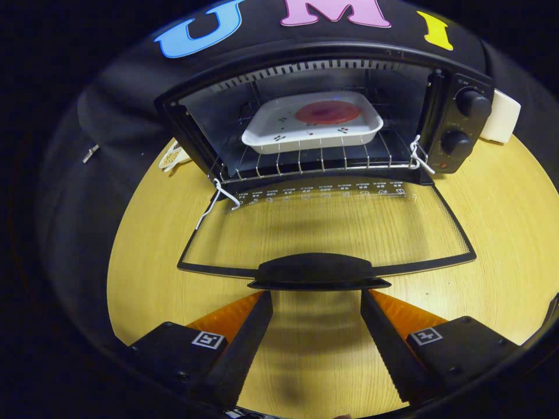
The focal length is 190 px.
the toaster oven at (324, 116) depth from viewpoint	7.6 inches
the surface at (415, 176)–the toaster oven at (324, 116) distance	5.2 inches
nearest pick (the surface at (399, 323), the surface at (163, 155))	the surface at (399, 323)
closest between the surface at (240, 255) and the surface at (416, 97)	the surface at (416, 97)
